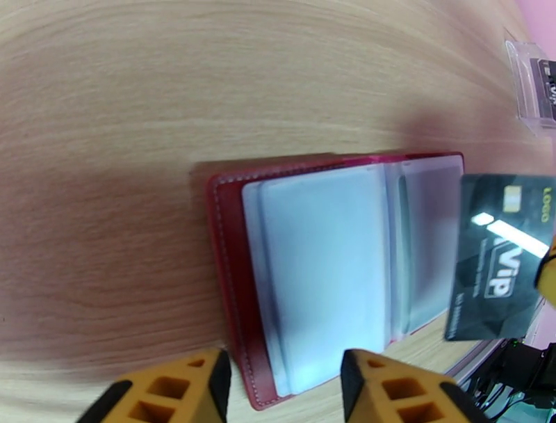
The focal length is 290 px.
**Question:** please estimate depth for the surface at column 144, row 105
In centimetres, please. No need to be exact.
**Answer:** 9 centimeters

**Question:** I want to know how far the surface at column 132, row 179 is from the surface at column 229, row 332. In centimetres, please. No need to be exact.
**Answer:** 7 centimeters

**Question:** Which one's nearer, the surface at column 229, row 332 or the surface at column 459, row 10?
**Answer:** the surface at column 229, row 332

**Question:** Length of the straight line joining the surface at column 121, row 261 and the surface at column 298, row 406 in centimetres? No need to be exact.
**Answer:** 11 centimeters

